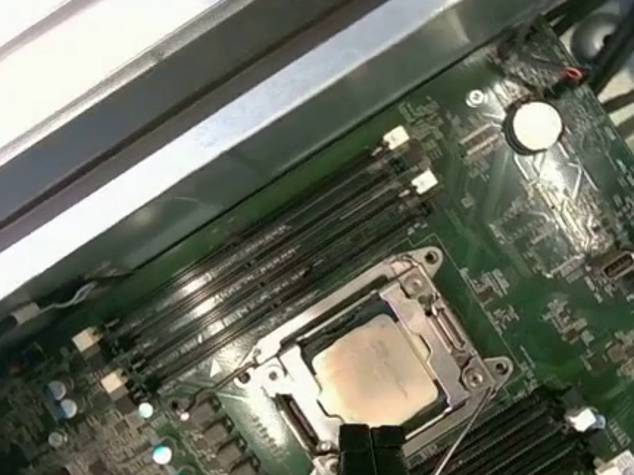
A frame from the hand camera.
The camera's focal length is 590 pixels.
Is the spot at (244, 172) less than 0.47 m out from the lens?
yes
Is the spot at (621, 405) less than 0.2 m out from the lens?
no
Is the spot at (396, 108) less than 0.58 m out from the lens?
yes
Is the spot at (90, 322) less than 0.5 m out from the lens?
yes
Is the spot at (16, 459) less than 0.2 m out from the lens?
no
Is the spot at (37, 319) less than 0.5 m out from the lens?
yes
